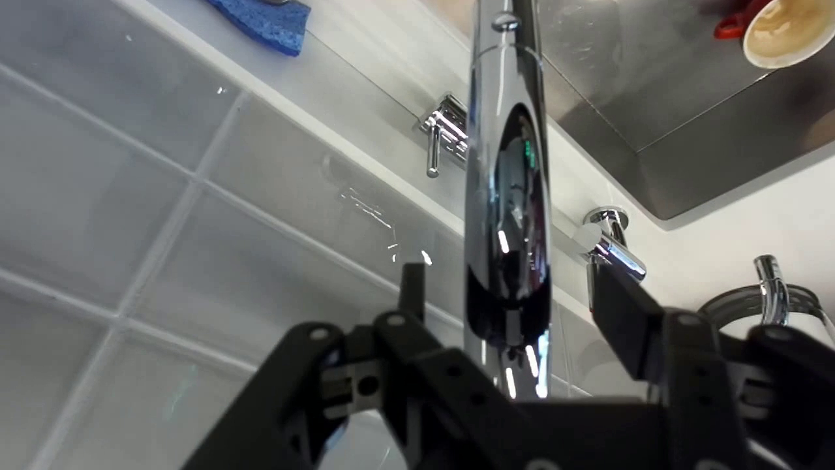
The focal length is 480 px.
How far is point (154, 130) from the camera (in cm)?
29.9
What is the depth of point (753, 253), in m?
0.630
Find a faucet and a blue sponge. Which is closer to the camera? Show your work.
Faucet: pixel (509, 200), depth ≈ 15.1 cm
Blue sponge: pixel (271, 23), depth ≈ 36.3 cm
Comparison: 15.1 < 36.3
Closer: faucet
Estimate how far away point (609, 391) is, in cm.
55.5
